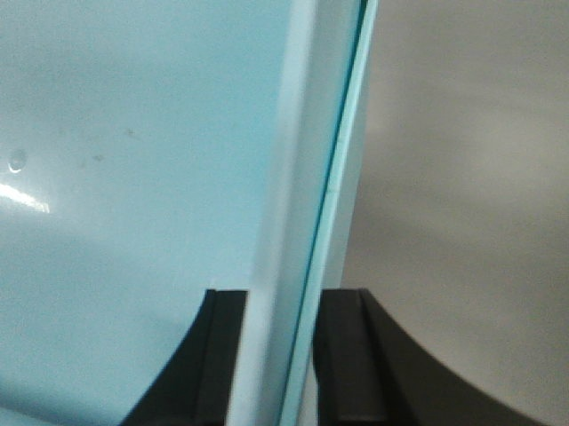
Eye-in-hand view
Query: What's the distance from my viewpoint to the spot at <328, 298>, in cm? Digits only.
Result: 10.3
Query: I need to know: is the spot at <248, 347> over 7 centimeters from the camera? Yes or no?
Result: yes
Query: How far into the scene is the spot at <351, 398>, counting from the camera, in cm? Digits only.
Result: 7.9
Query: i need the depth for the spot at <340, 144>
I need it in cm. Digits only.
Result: 11.7
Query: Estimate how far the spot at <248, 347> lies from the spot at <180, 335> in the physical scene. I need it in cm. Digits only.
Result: 10.9
